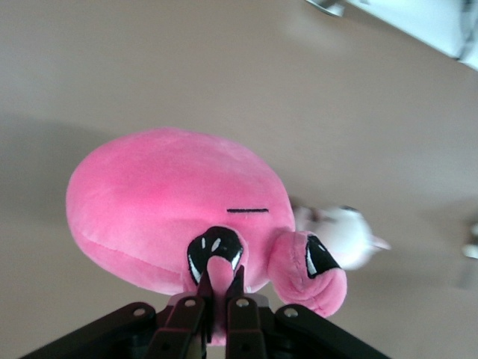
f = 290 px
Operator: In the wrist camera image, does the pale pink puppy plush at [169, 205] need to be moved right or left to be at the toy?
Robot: Right.
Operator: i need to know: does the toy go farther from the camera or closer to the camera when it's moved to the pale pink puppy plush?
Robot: Closer.
